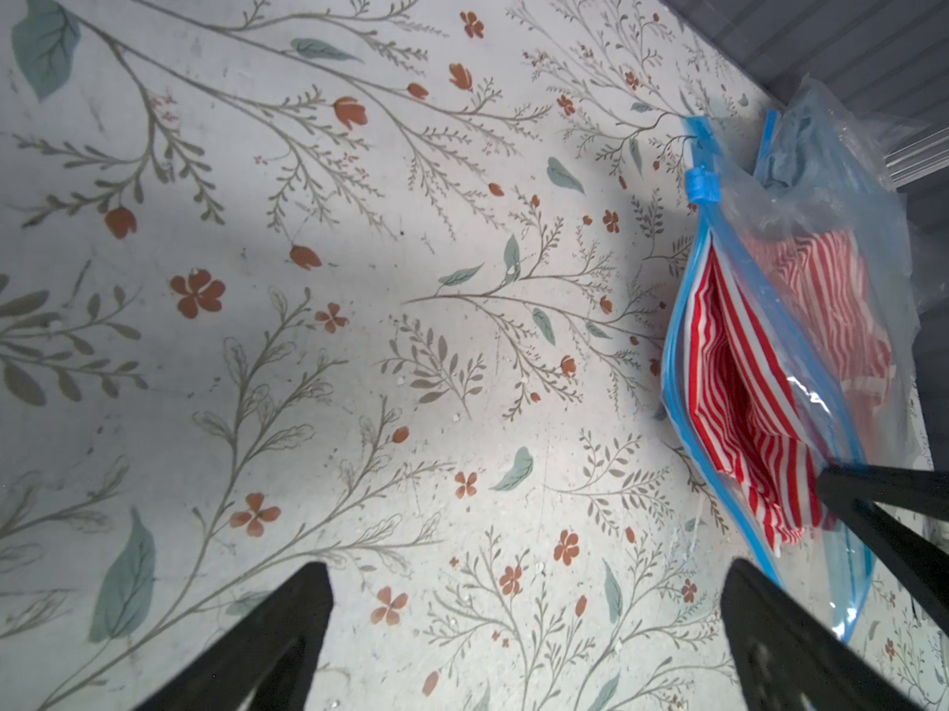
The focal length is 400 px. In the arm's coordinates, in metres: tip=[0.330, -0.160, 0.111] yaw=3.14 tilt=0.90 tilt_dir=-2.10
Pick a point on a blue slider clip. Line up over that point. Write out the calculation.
Blue slider clip: pixel (697, 191)
Where the gripper would land: (407, 534)
Offset right in the image ≈ 0.109 m
Offset up in the image ≈ 0.149 m
Image right, in the arm's axes = (cos(yaw), sin(yaw)) = (cos(3.14), sin(3.14)) = (-1.000, 0.002)
Image up, in the arm's axes = (-sin(yaw), cos(yaw)) = (-0.002, -1.000)
Move = offset right × image right + offset up × image up = 0.109 × (-1.000, 0.002) + 0.149 × (-0.002, -1.000) = (-0.109, -0.149) m
Target = tip + move = (0.330, -0.160) + (-0.109, -0.149) = (0.221, -0.309) m
Length of the move = √((-0.109)² + (-0.149)²) = 0.185 m
Lined up already (within 0.02 m)? 0.185 ≥ 0.02, so no
